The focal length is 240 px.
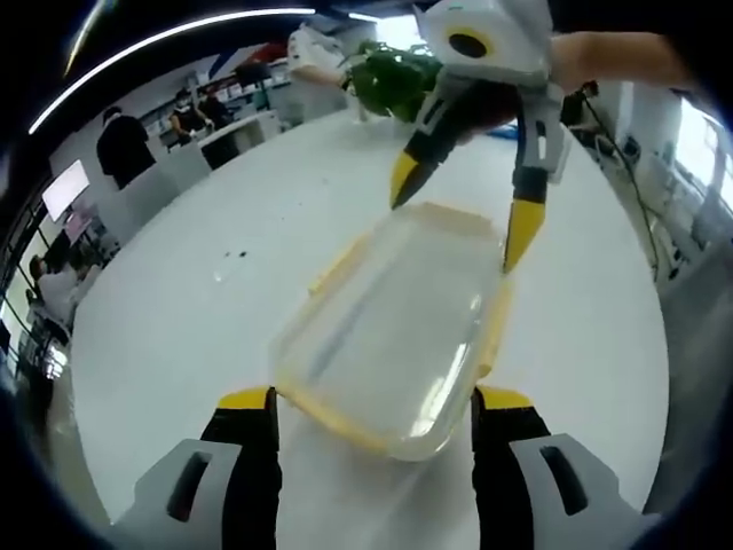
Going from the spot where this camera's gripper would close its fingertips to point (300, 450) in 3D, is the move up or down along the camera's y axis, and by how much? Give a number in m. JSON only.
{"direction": "down", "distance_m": 0.081}

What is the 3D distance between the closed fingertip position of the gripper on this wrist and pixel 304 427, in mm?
89

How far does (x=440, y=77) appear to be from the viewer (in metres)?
0.146

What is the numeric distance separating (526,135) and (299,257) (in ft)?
0.865

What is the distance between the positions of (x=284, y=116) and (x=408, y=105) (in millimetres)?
1680

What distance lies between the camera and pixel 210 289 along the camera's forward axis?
0.882 ft

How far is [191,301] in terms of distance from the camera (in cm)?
25.8

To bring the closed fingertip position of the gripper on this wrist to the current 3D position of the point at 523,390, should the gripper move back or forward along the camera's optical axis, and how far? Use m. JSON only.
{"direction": "forward", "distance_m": 0.027}

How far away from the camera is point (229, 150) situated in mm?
2666

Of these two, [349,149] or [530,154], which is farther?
[349,149]

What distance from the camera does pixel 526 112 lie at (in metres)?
0.112

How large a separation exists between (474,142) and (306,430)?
2.205 ft

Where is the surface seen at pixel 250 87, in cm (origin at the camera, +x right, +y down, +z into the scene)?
(-219.1, -331.7, 293.3)

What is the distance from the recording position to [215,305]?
0.816 feet

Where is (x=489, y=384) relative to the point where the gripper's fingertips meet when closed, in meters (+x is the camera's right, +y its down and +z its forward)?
(0.092, 0.034, 0.035)

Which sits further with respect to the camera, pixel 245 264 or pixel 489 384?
pixel 245 264

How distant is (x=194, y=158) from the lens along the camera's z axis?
0.622 meters

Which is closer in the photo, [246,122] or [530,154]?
[530,154]

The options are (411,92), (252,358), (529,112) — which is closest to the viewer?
(529,112)

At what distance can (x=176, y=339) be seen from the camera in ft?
0.713

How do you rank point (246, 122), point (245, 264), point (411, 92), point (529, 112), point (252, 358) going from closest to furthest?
point (529, 112) < point (252, 358) < point (245, 264) < point (411, 92) < point (246, 122)

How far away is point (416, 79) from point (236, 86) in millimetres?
4615

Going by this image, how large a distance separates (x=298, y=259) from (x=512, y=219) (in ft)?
0.768

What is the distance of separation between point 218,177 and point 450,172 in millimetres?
692

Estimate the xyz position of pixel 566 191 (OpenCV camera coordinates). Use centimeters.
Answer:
(37.4, -16.1, 34.3)

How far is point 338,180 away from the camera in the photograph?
0.422 meters

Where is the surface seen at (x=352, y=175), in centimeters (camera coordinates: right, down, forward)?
(-4.1, -18.5, 42.9)
